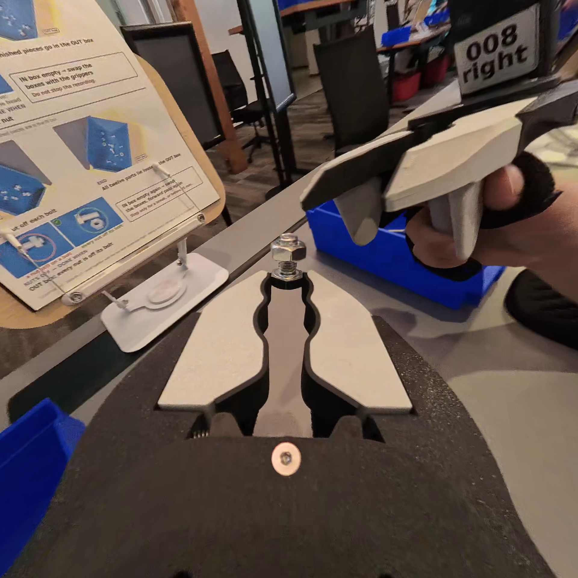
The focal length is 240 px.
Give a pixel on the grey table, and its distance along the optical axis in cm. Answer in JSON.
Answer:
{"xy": [500, 406], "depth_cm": 25.2}

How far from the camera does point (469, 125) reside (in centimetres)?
9.6

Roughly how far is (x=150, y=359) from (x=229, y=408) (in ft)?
0.097

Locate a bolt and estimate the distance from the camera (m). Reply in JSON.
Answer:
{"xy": [286, 275], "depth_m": 0.127}

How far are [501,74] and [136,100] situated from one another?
1.297 ft

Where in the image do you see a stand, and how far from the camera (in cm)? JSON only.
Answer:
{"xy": [202, 274], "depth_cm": 50.5}

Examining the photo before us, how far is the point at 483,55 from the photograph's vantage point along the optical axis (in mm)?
148

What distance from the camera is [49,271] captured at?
0.284 meters

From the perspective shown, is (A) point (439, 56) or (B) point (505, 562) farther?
(A) point (439, 56)

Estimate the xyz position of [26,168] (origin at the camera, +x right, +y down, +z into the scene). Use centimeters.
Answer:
(-28.9, -13.3, 26.8)

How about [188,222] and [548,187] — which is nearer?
[548,187]

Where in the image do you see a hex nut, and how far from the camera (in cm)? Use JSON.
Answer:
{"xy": [288, 251], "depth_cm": 11.5}

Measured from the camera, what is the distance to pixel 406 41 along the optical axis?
119.56 inches

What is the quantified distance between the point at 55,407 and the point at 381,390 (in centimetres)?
32.7

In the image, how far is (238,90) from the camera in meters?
2.924

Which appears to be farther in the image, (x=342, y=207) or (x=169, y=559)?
(x=342, y=207)

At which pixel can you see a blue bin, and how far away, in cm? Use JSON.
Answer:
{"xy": [390, 256], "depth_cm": 35.6}

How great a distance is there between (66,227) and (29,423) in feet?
0.702

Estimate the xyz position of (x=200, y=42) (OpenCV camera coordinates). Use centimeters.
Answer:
(-80.9, -225.9, 222.1)

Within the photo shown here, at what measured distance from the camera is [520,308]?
0.306 meters

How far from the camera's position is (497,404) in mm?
255

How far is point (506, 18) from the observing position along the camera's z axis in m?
0.132
